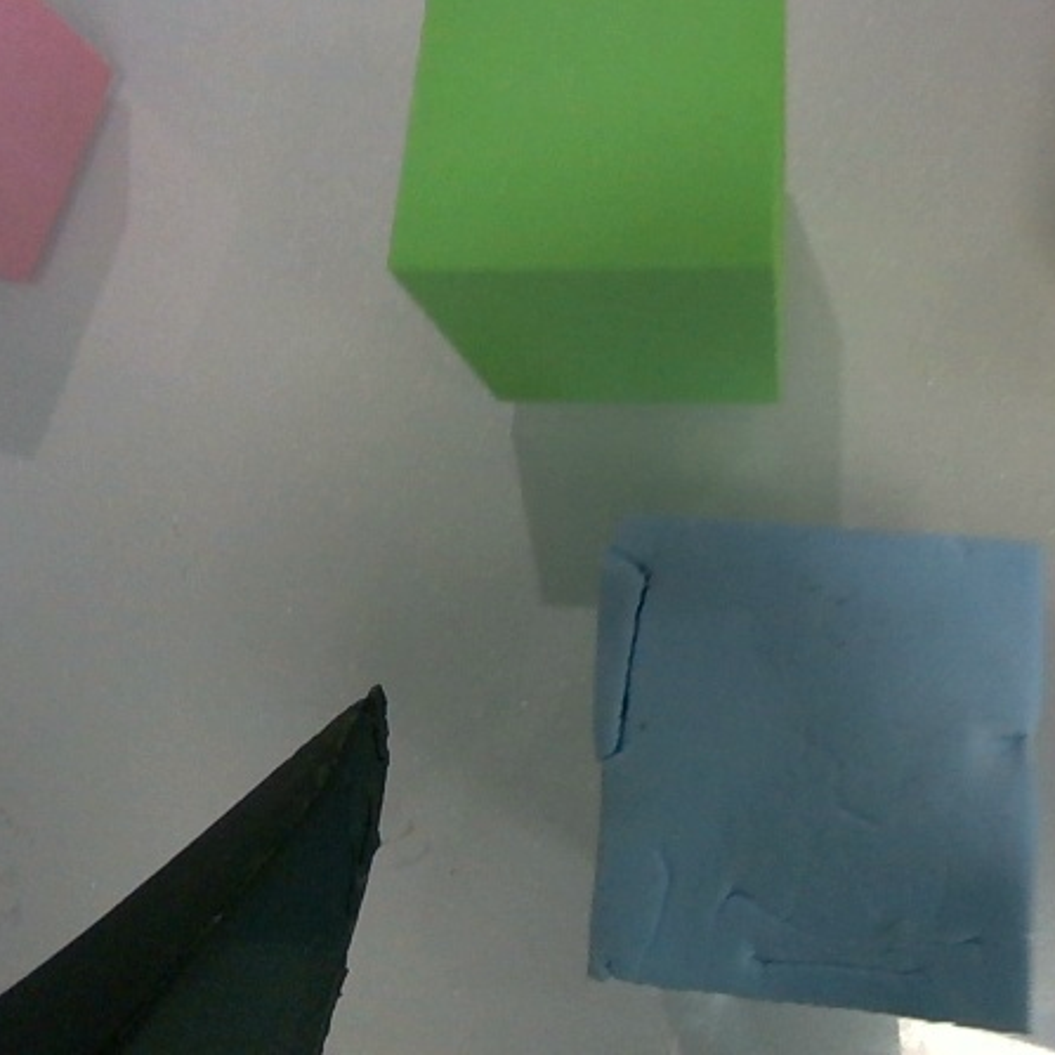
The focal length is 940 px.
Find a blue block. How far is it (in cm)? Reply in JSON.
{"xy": [815, 706], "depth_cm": 11.9}
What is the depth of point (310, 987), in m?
0.083
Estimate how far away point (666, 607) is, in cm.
12.4
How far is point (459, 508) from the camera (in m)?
0.210
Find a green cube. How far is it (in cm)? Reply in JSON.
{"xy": [591, 218], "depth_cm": 15.1}
